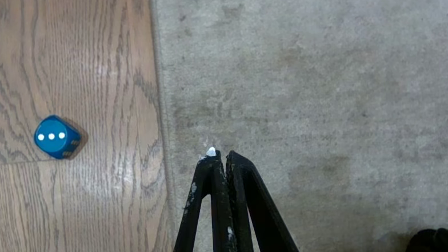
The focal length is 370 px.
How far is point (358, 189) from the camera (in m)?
0.559
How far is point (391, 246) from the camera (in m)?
0.557
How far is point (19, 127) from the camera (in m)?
0.570
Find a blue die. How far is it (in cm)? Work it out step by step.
Pixel: (56, 136)
Endpoints: (39, 125), (74, 151)
Apparent size = √((74 - 39)² + (151 - 125)²) = 44 px
True size ≈ 5.9 cm
Depth = focal length × true size / apparent size = 370 × 5.9 / 44 = 49.6 cm
